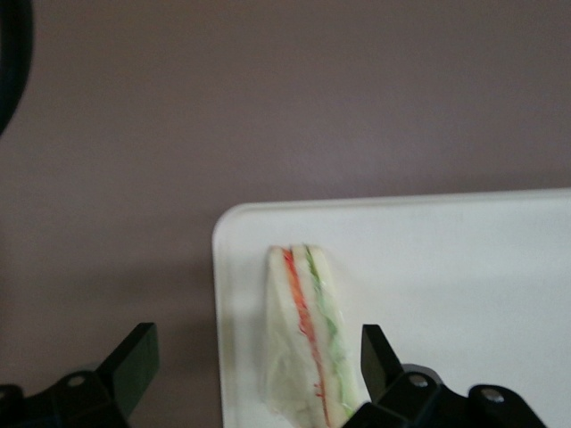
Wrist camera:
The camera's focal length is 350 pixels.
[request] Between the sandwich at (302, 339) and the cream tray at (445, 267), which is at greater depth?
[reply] The cream tray
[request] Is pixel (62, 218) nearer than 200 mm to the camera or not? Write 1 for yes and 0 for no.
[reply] 0
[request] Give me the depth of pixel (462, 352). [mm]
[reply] Around 329 mm
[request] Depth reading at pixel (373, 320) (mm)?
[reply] Around 325 mm
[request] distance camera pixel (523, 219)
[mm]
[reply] Around 329 mm
